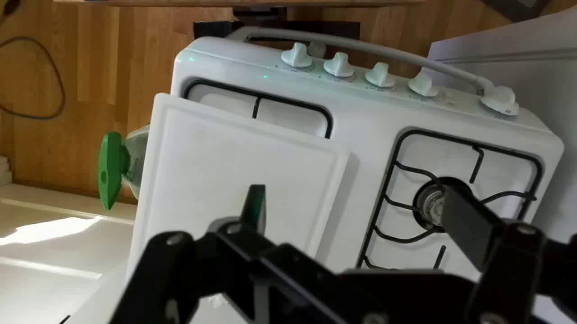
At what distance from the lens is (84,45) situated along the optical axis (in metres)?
1.388

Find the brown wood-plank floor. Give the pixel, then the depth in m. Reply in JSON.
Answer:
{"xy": [108, 62], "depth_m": 1.400}

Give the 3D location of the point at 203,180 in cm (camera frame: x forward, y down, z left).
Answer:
(49.2, 2.6, 13.1)

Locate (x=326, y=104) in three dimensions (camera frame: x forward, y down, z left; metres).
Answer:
(0.499, -0.089, -0.054)

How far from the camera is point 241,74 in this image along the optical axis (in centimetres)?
50.4

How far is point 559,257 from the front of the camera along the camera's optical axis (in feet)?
0.362

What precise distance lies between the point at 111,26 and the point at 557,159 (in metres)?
1.537

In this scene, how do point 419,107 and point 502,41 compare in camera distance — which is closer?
point 419,107

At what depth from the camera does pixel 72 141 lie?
4.925 feet

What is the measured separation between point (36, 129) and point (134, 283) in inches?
71.09

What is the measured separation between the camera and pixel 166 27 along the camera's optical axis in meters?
1.349

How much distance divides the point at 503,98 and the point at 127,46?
1385 millimetres

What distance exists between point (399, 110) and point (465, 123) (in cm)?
9.9

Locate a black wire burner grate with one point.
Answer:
(256, 105)

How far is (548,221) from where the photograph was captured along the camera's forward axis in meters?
0.502

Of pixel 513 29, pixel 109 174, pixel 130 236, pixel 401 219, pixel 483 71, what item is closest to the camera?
pixel 401 219

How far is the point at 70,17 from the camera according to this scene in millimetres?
1364

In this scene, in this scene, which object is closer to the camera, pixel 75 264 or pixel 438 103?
pixel 438 103

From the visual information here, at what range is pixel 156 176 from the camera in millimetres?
499
